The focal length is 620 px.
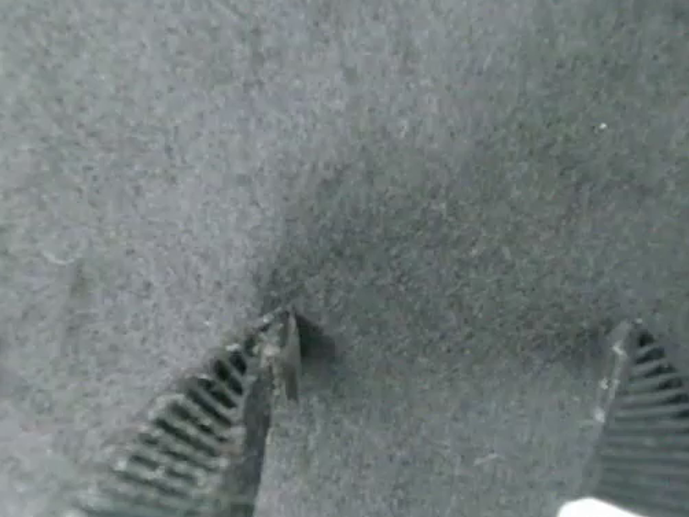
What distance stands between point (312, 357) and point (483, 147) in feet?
0.16

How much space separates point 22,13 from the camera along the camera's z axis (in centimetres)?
9.8

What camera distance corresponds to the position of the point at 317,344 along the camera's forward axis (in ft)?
0.38

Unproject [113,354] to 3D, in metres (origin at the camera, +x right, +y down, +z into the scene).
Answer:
(-0.042, 0.018, 0.114)

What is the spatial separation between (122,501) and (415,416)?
5.8 centimetres

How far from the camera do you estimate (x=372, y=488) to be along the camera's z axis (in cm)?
12.3

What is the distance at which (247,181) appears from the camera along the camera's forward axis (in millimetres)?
106

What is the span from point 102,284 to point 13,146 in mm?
27

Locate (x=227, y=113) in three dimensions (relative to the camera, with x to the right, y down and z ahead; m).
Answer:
(-0.019, -0.024, 0.103)

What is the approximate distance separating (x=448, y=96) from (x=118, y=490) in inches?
2.98

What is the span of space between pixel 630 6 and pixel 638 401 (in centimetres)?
6.3

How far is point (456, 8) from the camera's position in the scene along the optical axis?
0.10 meters

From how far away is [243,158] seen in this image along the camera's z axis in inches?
4.13

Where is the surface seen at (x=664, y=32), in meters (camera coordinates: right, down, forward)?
(0.052, -0.037, 0.101)

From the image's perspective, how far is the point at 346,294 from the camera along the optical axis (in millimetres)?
112

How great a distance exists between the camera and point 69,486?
122mm

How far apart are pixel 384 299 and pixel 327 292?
0.41 inches

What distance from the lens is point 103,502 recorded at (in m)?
0.08
